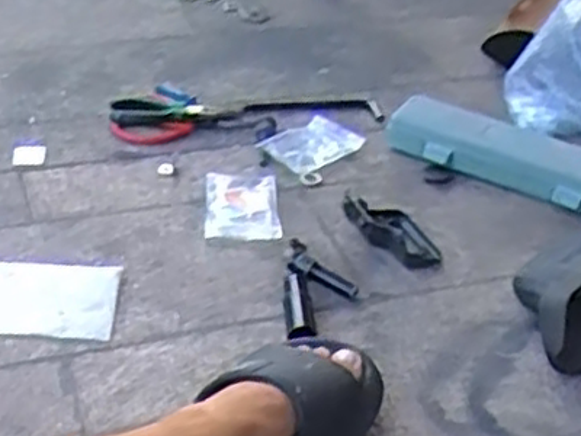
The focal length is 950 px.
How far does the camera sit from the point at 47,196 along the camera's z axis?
0.996 metres

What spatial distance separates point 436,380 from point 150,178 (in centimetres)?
39.8

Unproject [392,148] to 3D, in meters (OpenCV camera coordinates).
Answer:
(0.120, -0.081, 1.122)

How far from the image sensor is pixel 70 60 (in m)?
1.224

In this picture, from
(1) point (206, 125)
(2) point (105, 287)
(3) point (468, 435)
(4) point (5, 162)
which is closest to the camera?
(3) point (468, 435)

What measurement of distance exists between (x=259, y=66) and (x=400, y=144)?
0.269 metres

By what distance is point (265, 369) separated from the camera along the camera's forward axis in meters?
0.716

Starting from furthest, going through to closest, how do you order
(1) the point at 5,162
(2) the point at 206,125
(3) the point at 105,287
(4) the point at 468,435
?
(2) the point at 206,125
(1) the point at 5,162
(3) the point at 105,287
(4) the point at 468,435

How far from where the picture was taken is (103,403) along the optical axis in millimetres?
774

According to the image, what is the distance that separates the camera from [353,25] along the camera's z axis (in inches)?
54.35

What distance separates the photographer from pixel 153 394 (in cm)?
78.5

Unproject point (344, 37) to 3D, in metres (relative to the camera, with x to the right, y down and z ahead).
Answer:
(0.077, -0.257, 1.352)

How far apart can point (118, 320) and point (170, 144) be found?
0.974 feet

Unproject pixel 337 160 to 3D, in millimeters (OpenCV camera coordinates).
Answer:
(54, -66, 1098)

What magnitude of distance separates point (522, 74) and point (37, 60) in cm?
62.2

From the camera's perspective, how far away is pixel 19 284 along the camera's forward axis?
0.870 metres

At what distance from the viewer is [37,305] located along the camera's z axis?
2.763 ft

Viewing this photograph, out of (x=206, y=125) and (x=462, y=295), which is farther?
(x=206, y=125)

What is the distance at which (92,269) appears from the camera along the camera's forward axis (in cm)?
88.9

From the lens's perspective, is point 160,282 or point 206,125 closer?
point 160,282

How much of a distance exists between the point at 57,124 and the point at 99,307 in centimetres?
32.6

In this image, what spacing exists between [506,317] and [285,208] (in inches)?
10.04

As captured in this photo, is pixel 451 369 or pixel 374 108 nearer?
pixel 451 369
